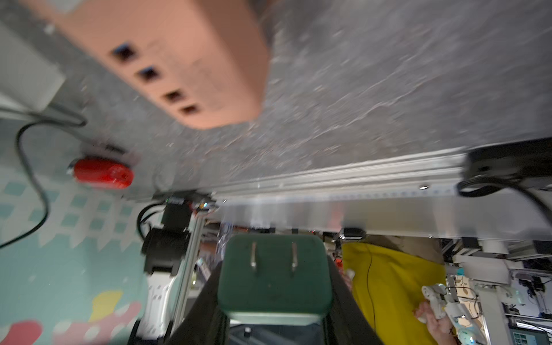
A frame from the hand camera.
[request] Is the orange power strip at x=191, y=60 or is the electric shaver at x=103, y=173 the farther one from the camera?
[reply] The electric shaver
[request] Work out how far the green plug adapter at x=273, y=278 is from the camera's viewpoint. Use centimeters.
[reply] 6.9 centimeters
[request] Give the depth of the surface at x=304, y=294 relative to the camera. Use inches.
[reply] 2.6 inches
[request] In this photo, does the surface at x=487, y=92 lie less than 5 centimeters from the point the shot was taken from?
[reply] No
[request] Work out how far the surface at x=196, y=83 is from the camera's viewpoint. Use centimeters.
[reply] 8.0 centimeters
